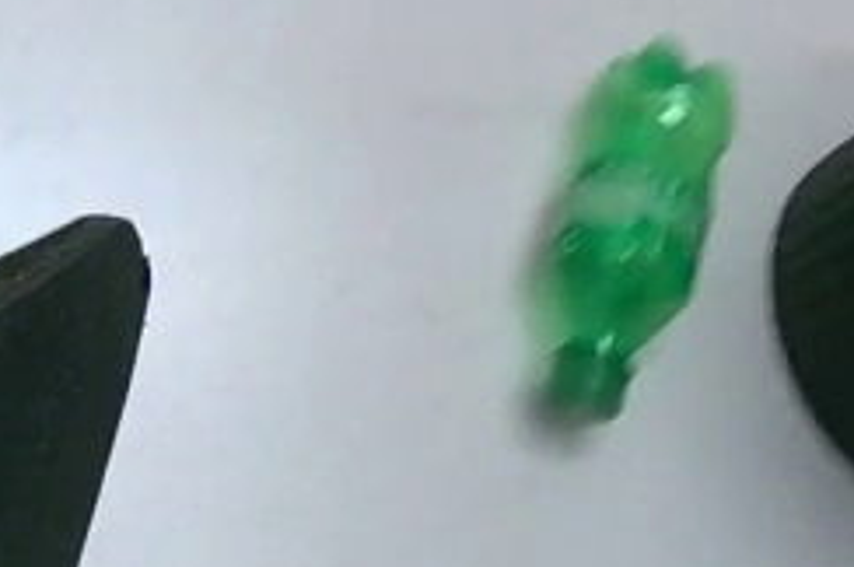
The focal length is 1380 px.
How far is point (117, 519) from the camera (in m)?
0.456
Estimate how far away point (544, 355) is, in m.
0.555
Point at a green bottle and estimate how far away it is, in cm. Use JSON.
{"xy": [656, 117], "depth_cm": 56.6}
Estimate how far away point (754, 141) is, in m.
0.653
